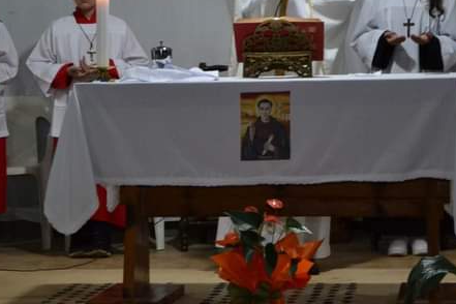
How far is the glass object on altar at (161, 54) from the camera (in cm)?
657.0
